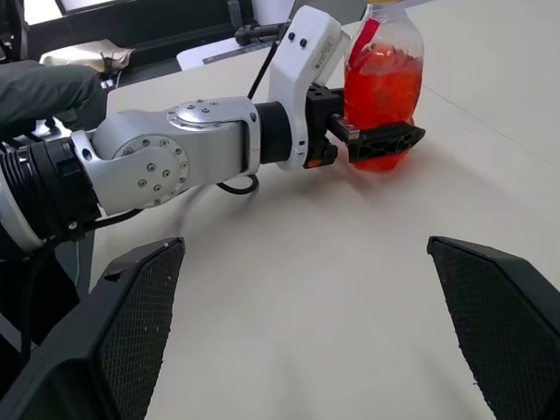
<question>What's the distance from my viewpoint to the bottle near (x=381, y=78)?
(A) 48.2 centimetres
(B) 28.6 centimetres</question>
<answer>B</answer>
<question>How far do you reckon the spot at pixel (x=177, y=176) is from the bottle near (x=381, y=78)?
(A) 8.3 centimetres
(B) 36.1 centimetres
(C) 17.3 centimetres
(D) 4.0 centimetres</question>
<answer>C</answer>
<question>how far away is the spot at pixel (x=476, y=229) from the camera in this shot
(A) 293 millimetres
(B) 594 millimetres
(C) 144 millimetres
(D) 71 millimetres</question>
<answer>A</answer>
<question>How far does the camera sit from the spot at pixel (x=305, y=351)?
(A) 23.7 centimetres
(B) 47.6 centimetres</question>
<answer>A</answer>
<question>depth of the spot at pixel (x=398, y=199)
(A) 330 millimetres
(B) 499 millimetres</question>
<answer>A</answer>
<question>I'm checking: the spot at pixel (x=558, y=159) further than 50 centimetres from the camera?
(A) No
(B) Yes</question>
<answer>A</answer>
